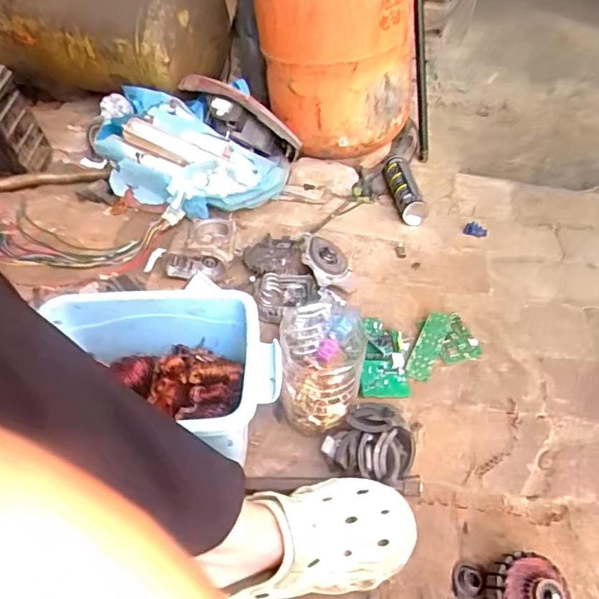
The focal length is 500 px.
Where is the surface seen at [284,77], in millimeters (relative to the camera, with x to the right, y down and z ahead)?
(-29, -435, 975)

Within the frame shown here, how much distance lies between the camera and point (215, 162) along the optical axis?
0.943 m

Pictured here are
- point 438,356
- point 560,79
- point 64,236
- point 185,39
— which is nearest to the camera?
point 438,356

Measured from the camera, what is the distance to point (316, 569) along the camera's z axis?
0.480 metres

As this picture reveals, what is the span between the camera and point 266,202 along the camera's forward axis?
100.8 centimetres

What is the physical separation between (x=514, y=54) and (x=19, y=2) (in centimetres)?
112.3

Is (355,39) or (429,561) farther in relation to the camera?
(355,39)

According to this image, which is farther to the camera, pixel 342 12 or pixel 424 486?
pixel 342 12

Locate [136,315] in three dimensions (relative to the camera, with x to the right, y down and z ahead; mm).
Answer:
(-210, 21, 639)

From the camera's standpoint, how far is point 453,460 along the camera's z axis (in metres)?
0.630

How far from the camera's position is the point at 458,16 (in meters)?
1.224

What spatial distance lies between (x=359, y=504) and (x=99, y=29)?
3.353 ft

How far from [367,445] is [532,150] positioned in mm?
831

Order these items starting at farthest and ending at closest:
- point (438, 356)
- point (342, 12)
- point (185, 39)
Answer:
point (185, 39)
point (342, 12)
point (438, 356)

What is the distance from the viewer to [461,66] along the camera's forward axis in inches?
49.51

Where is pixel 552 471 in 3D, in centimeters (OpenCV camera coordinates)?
(31.3, 21.2, 61.4)

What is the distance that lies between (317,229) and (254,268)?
19.1 centimetres

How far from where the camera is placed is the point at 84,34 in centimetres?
102.9

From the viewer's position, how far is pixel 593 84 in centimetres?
117.8

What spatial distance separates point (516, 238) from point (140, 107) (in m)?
0.800

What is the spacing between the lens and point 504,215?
3.176 feet

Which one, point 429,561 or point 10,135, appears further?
point 10,135

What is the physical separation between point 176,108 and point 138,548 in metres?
0.920
